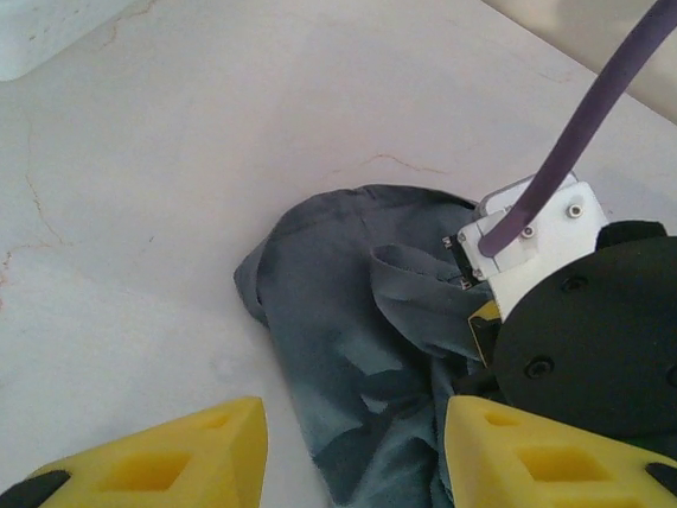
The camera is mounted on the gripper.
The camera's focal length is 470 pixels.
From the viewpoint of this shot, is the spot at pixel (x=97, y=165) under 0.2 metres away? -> no
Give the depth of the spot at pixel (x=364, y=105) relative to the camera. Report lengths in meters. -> 0.411 metres
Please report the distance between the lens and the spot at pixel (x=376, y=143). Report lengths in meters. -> 0.401 metres
